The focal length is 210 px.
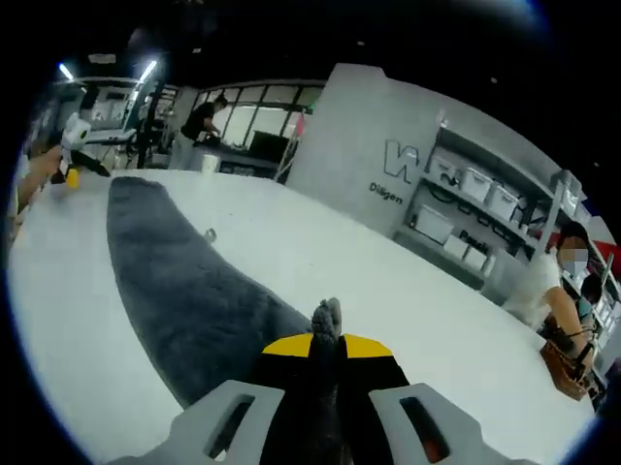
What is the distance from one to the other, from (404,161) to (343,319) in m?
2.486

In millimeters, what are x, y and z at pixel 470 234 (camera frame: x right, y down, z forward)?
(1788, -77, 1999)

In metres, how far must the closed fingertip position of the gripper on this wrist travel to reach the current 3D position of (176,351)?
0.147

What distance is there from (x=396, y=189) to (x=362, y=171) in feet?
1.617

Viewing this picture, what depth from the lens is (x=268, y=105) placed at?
3577 millimetres

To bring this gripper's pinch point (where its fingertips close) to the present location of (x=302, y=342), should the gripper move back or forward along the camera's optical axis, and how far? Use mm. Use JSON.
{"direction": "back", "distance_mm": 31}

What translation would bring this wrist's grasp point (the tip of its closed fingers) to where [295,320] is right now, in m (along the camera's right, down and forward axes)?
(-0.043, 0.042, 0.112)

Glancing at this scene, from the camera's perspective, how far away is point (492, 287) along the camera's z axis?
1.001 metres

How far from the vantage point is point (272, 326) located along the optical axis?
0.214 m

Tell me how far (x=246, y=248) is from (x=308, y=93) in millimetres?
3974

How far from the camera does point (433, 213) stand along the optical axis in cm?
186.3

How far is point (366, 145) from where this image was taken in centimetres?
241.7

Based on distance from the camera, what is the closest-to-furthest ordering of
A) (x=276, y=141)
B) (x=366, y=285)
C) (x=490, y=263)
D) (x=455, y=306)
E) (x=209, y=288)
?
(x=209, y=288) → (x=366, y=285) → (x=455, y=306) → (x=490, y=263) → (x=276, y=141)

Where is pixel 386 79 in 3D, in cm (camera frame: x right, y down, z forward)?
(89.7, -221.7, 206.3)

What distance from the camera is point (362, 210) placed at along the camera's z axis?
261.1 centimetres

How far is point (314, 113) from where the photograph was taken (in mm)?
2497

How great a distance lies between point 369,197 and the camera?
2.548m

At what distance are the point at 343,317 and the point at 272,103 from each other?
4.562 m

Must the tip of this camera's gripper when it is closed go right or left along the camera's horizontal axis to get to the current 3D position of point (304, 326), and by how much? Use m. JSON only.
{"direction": "left", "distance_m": 0.032}

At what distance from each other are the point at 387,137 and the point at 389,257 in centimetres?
223.0

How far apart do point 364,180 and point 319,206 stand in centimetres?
178.1

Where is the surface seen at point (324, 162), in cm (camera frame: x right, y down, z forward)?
(4.6, -106.6, 262.6)

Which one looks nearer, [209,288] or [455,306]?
[209,288]

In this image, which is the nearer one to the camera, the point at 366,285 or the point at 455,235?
the point at 366,285

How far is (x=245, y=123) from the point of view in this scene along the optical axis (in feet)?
12.787

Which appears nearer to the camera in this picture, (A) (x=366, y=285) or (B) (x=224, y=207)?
(A) (x=366, y=285)

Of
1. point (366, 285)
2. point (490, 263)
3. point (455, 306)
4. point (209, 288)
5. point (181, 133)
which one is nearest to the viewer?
point (209, 288)
